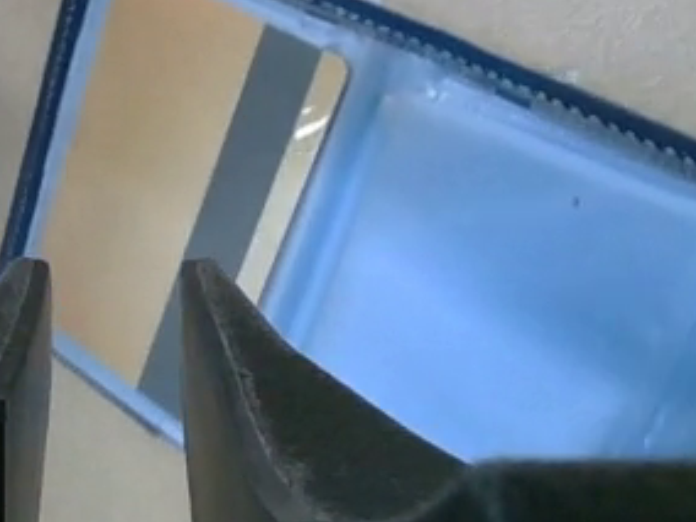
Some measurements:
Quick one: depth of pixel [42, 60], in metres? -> 0.234
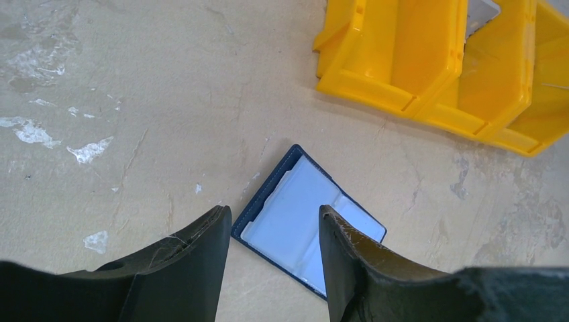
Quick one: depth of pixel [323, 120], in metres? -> 0.307
